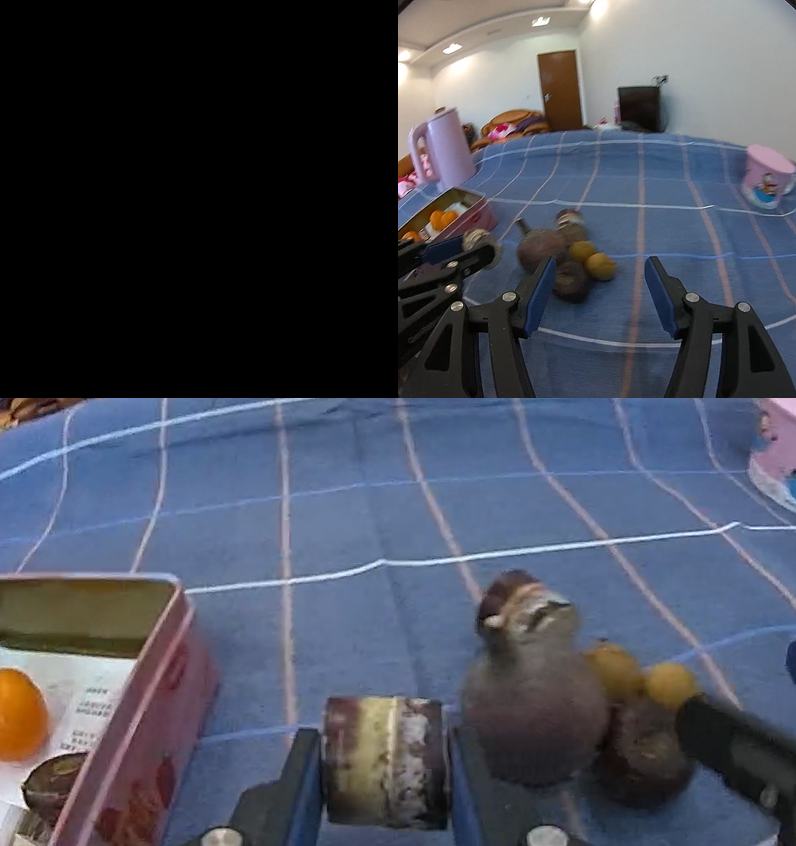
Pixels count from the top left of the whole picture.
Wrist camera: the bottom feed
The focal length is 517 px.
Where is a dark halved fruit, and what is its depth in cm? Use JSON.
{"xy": [387, 773], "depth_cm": 10.9}
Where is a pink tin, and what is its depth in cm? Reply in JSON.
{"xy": [179, 660], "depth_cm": 16.8}
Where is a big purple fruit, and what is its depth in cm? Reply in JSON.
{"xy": [533, 711], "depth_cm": 14.2}
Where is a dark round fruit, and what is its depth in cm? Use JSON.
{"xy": [642, 754], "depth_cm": 14.4}
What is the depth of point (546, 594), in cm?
19.1
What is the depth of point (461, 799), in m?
0.097
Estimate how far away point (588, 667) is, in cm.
15.1
